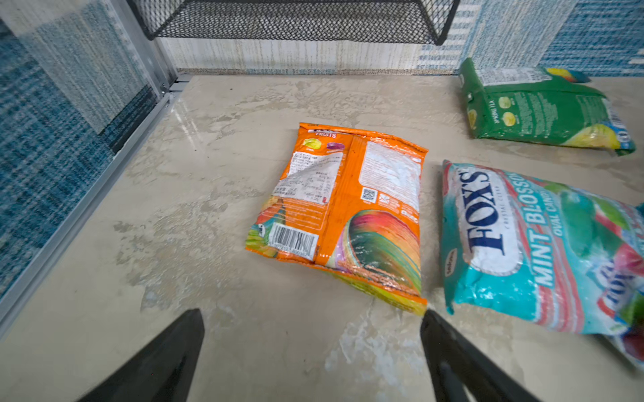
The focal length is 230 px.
In the photo, is the green packet near (x=526, y=105) right or left of the glossy orange plastic packet near (x=336, y=222)?
Answer: right
depth check: moving the green packet near (x=526, y=105) to the glossy orange plastic packet near (x=336, y=222), does it go closer to the camera or farther from it?
Answer: closer
Compared to the glossy orange plastic packet near (x=336, y=222), is the green packet near (x=526, y=105) down or up on screen?
Answer: up
